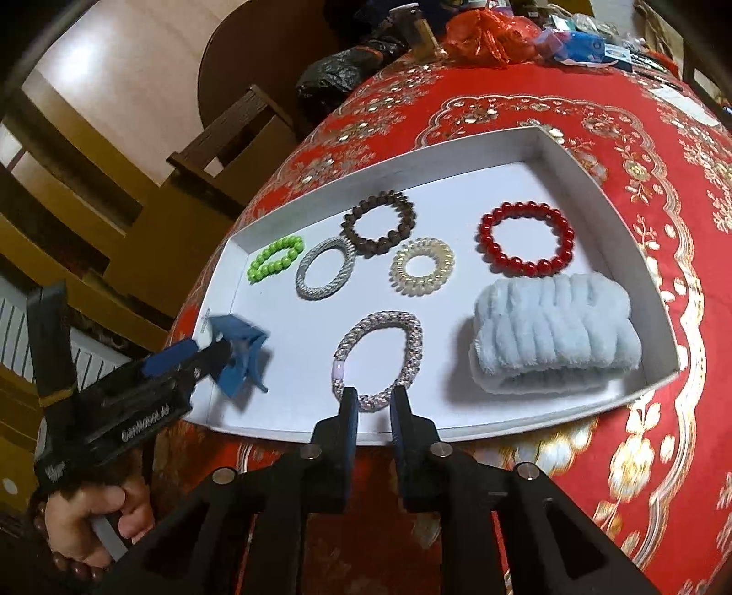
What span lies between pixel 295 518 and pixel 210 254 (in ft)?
2.784

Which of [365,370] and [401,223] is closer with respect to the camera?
[365,370]

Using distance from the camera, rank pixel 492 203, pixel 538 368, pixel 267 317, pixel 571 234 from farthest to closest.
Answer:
pixel 267 317 → pixel 492 203 → pixel 571 234 → pixel 538 368

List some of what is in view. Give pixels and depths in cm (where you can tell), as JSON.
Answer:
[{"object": "clear coil tie", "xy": [421, 266]}, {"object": "pinkish braided hair tie", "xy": [380, 357]}, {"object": "white tray", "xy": [457, 206], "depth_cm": 19.7}, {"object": "fluffy pale blue band", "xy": [554, 330]}, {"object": "green bead bracelet", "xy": [275, 259]}, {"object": "red bead bracelet", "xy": [526, 238]}]

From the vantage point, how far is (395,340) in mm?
171

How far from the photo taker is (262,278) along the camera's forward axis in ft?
0.901

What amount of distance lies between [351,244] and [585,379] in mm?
193

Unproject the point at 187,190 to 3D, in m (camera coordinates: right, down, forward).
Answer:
(-0.497, -0.370, 0.598)

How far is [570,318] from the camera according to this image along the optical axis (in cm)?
8.8

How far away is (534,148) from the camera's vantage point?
0.572 ft

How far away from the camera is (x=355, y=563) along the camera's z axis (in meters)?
0.119

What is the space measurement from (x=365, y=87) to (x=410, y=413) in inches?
28.44

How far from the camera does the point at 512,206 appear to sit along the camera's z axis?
0.167m

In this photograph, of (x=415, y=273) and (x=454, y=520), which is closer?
(x=454, y=520)

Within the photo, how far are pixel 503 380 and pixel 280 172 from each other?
461 millimetres

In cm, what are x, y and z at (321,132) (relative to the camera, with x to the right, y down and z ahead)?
(-8.4, -35.7, 43.0)

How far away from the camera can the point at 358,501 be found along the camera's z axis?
0.138 m

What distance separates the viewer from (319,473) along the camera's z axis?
0.237 ft
